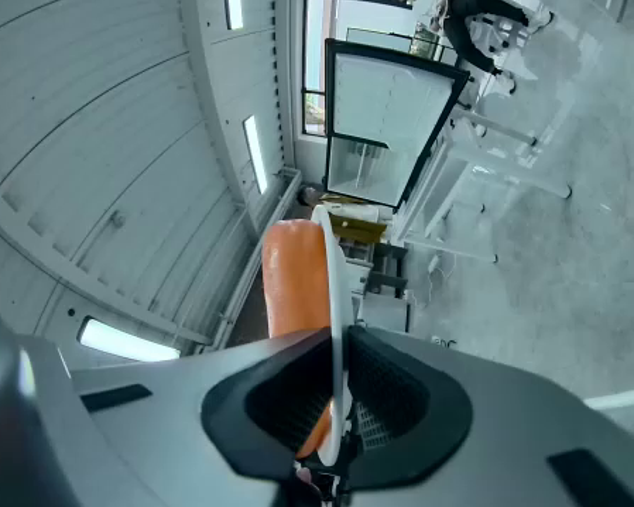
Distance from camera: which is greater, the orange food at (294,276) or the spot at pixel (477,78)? The spot at pixel (477,78) is deeper.
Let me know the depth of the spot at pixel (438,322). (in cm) Looks like 193 cm.
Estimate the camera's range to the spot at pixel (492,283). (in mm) Somewhere near 1226 mm.
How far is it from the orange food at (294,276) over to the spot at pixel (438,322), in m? Roughly 2.29 m in a straight line.
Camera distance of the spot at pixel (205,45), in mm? It's roughly 1287 mm from the lens.
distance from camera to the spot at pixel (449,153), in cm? The spot at pixel (449,153) sits about 71 cm away.
